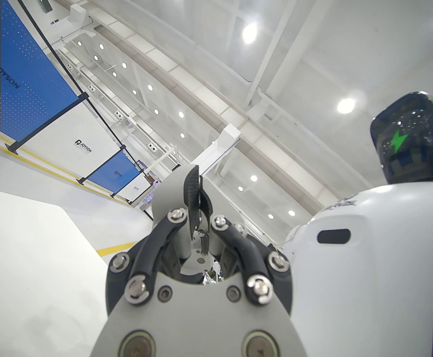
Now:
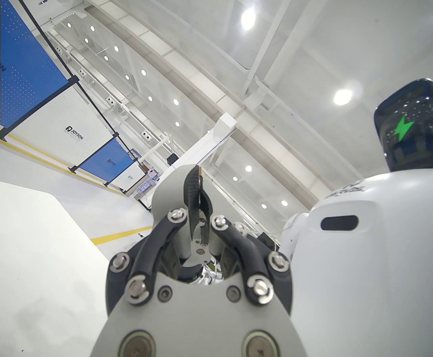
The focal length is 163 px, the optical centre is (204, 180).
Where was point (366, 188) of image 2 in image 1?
[358, 202]
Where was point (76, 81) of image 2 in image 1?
[86, 98]
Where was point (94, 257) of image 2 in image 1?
[99, 268]
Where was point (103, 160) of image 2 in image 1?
[110, 171]
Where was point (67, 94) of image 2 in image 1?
[77, 109]
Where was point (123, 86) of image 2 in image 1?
[131, 100]
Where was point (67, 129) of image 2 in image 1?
[76, 142]
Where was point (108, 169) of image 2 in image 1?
[115, 181]
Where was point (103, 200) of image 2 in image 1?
[110, 211]
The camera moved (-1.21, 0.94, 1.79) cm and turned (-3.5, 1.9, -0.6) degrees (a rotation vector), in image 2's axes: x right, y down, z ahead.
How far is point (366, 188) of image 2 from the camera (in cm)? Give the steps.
In image 1: (358, 202)
Lens distortion: too large to triangulate
Estimated depth ~ 22.2 cm
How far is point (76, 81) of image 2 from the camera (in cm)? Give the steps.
In image 1: (86, 98)
Lens distortion: too large to triangulate
Estimated depth ~ 196.2 cm
